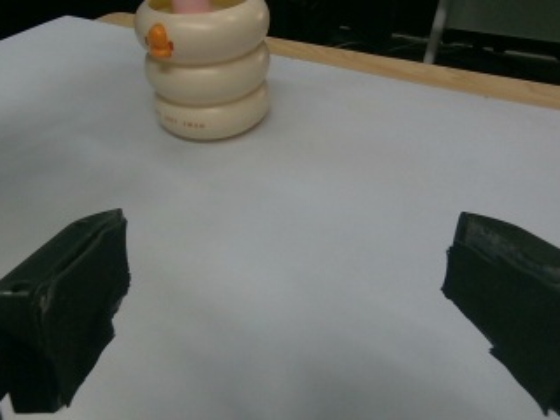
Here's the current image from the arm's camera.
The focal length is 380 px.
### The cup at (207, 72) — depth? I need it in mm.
~268 millimeters.

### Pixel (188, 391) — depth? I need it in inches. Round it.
~7 inches.

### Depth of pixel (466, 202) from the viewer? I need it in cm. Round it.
~26 centimeters.

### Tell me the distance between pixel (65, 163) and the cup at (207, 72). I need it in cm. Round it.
~14 centimeters.

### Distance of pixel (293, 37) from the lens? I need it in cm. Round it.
~174 centimeters.

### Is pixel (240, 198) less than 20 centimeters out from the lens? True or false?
False.

